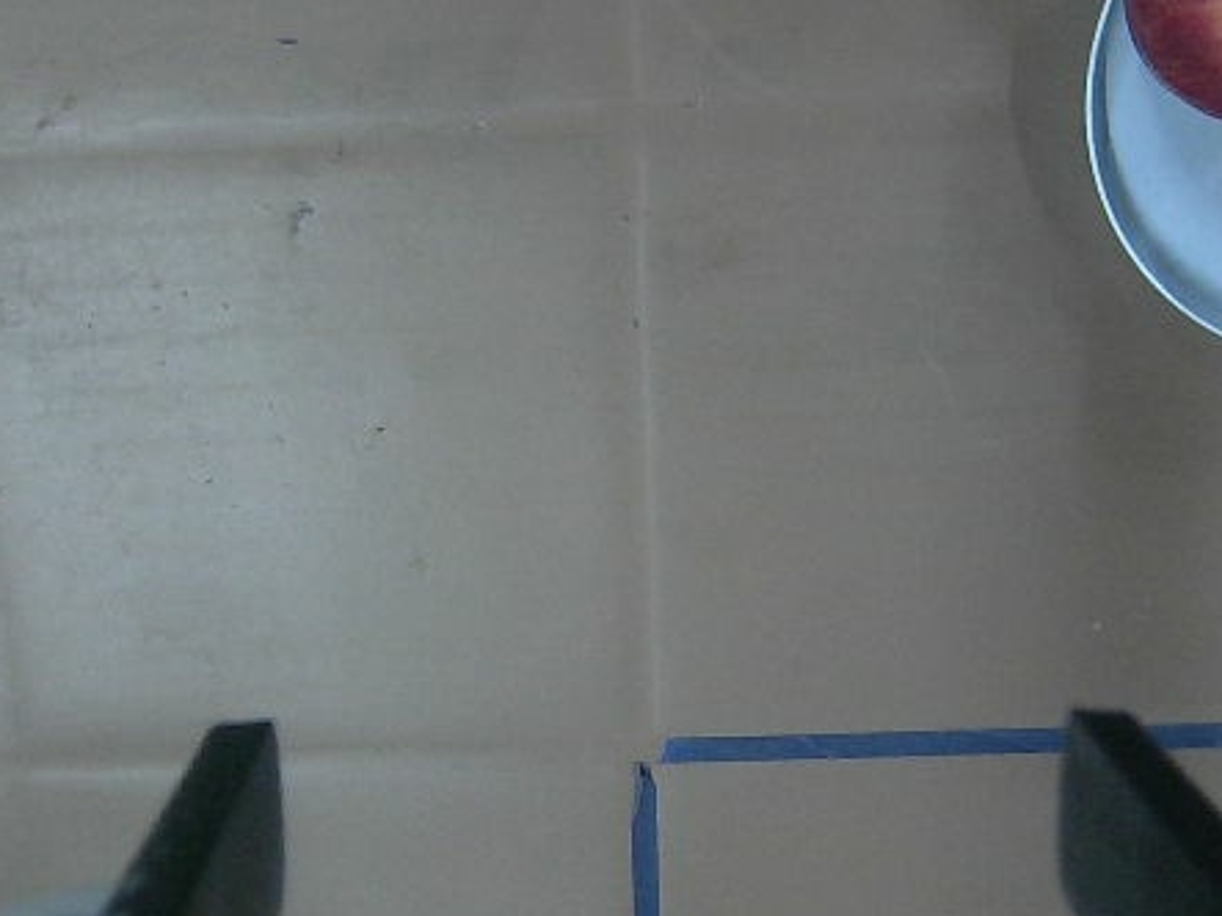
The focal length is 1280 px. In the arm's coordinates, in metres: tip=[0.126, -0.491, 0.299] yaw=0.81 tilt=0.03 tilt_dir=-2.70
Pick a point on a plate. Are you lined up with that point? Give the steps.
Plate: at (1165, 161)
Spot straight below the gripper: (630, 370)
Offset right in the picture ~ 0.180 m
Offset up in the picture ~ 0.069 m
Picture right, in the arm's axes = (cos(yaw), sin(yaw)) = (cos(0.81), sin(0.81)) = (0.689, 0.724)
Picture up, in the arm's axes = (-sin(yaw), cos(yaw)) = (-0.724, 0.689)
Move = offset right * picture right + offset up * picture up = 0.180 * (0.689, 0.724) + 0.069 * (-0.724, 0.689) = (0.074, 0.178) m
Goal = tip + move = (0.126, -0.491) + (0.074, 0.178) = (0.200, -0.313) m
Length of the move = sqrt(0.074**2 + 0.178**2) = 0.193 m
Lined up (within 0.02 m)? 0.193 >= 0.02, so no
